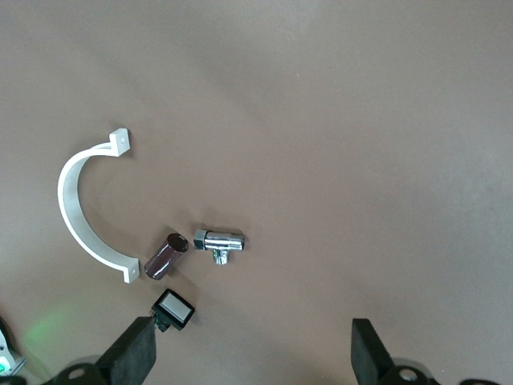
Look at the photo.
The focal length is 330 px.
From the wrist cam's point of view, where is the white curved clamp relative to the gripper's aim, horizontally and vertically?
Left by 24.7cm; up by 4.6cm

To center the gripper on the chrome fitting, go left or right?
Left

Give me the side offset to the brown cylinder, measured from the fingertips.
Left by 12.1cm

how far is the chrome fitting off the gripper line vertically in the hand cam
Up by 0.6cm

